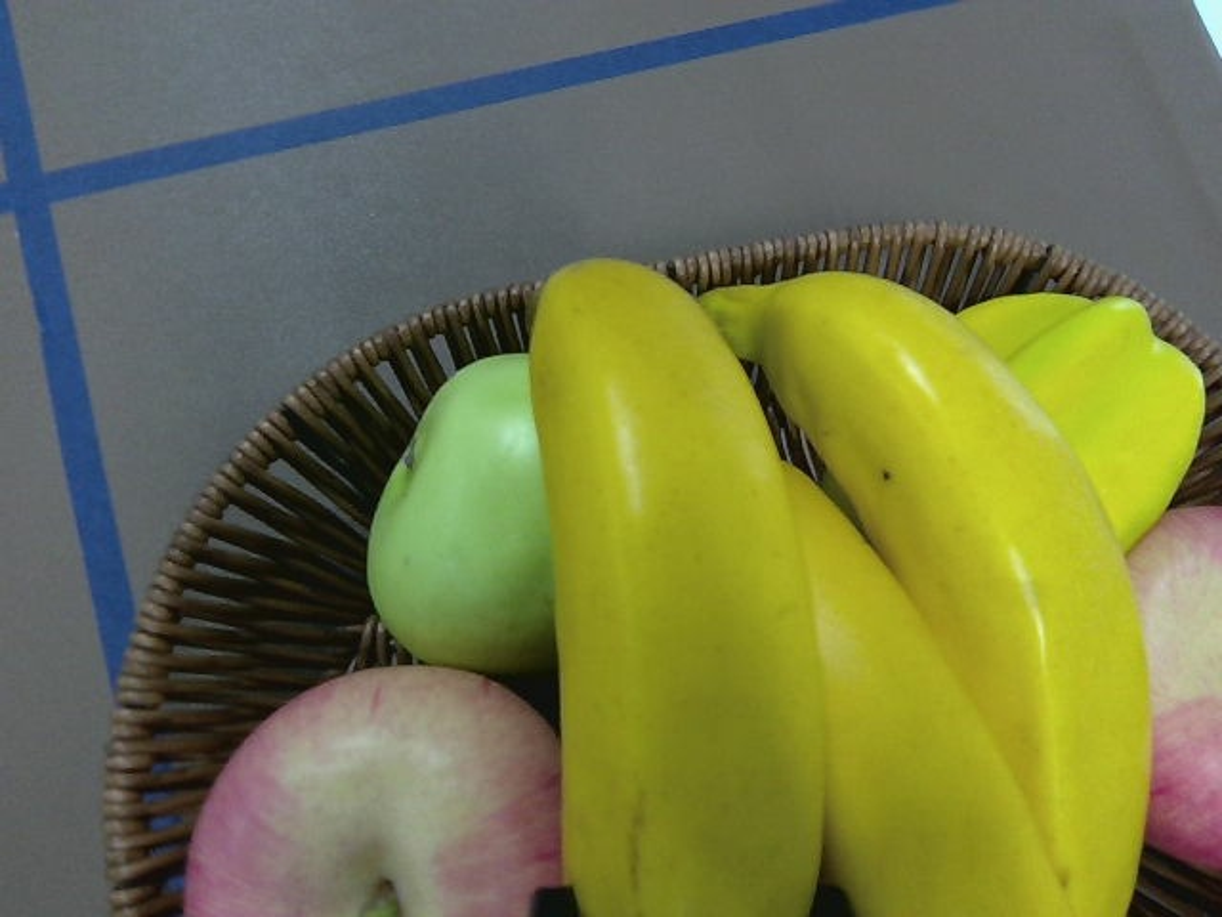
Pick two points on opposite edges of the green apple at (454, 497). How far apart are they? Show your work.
Real span ≈ 6.2 cm
Edge pixels: (448, 381), (465, 667)
Span in pixels = √((465 - 448)² + (667 - 381)²) = 287 px
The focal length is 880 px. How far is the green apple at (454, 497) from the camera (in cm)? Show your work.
Depth = focal length · real span / span in pixels = 880 · 6.2 / 287 = 19.0 cm
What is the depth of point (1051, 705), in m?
0.148
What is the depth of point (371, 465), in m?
0.223
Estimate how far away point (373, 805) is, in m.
0.164
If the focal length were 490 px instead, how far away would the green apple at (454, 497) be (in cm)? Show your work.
Depth = focal length · real span / span in pixels = 490 · 6.2 / 287 = 10.6 cm
